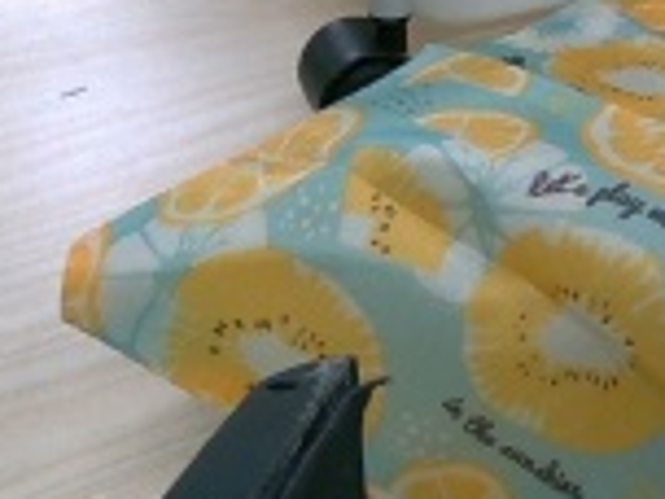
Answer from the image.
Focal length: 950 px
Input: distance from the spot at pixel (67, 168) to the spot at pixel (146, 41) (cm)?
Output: 8.1
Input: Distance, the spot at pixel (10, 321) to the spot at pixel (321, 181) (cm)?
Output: 11.9
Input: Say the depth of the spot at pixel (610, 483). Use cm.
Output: 17.1
